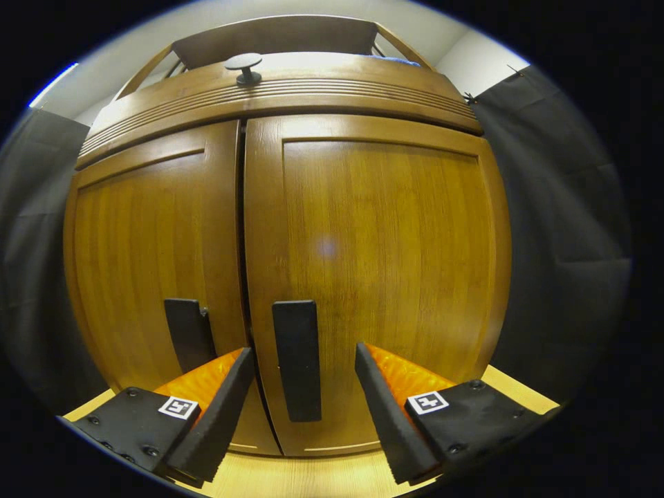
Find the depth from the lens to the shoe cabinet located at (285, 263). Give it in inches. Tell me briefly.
It's about 6.7 inches away.

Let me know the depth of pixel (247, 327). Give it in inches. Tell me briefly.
About 6.6 inches from the camera.

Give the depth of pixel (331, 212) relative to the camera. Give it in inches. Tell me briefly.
Maybe 6.9 inches.

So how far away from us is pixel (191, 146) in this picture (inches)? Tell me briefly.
The camera is 6.2 inches from pixel (191, 146).

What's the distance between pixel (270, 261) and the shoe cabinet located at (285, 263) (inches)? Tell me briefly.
They're about 0.5 inches apart.

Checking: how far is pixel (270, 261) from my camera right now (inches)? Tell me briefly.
It's 6.7 inches away.

